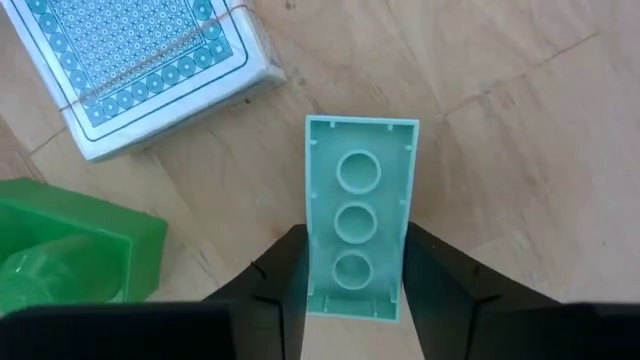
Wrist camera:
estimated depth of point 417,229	3.9 inches
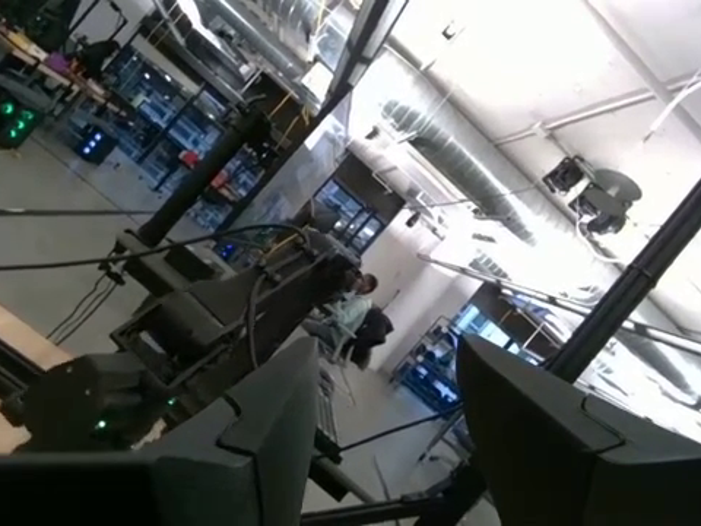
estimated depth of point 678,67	99.1 inches
